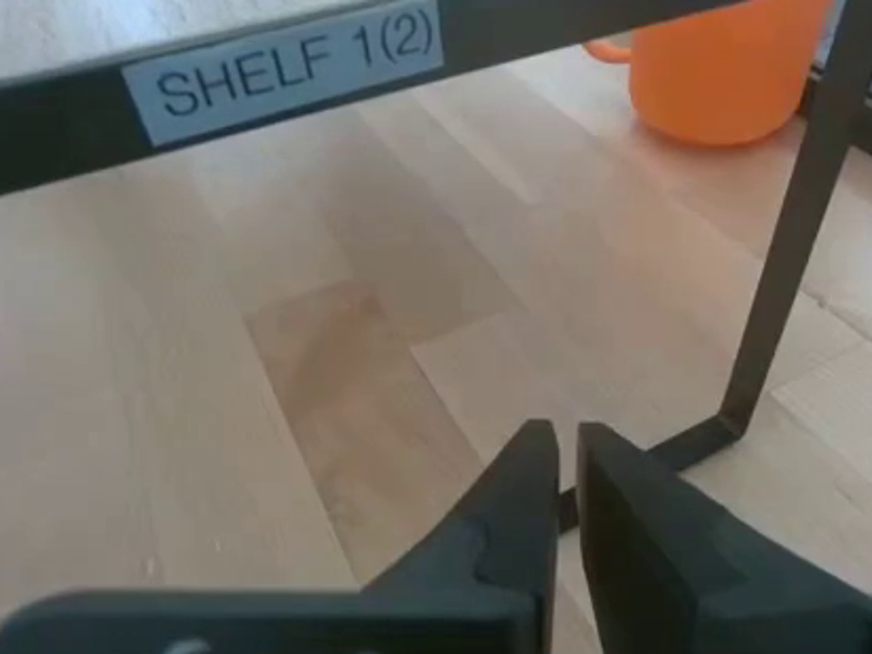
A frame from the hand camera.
Operator: How far does the hand have to reach forward to get level with the orange mug at x=718, y=60 in cm? A rough figure will do. Digits only.
Robot: 24
Operator: Left of the end effector or right of it, where's the orange mug at x=718, y=60?
Robot: right
Operator: The orange mug at x=718, y=60: how far above or below the gripper axis, as the wrist camera sees it in cm? A rough figure will do.
Robot: 7 up
